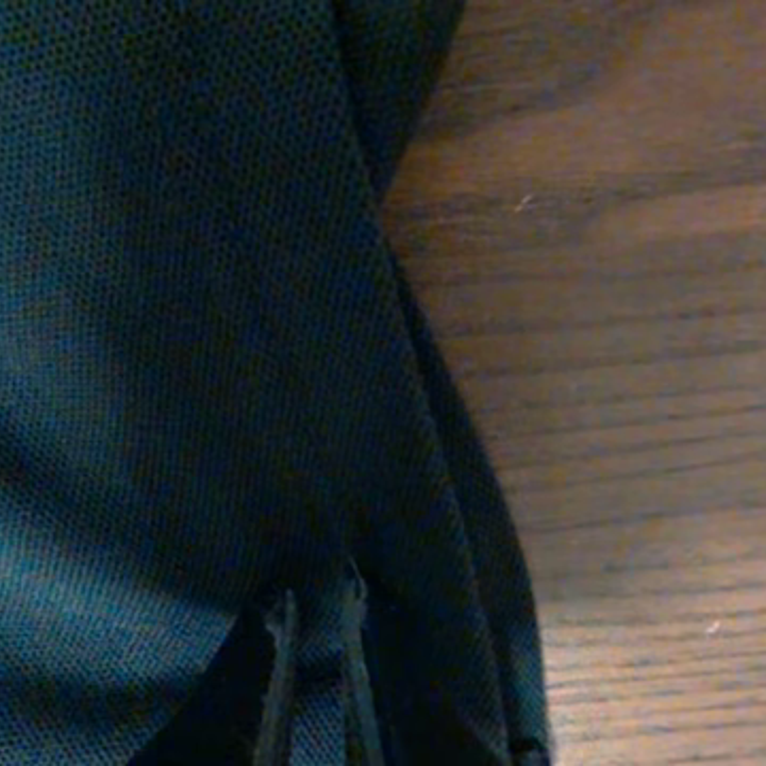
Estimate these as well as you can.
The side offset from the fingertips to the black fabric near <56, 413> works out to 3.4cm left.
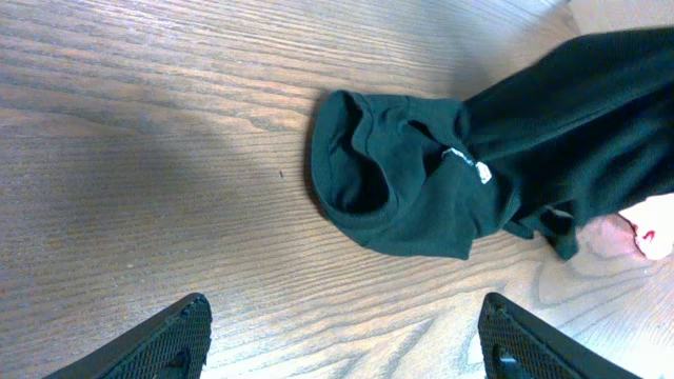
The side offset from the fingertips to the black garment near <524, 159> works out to 19.3cm right.
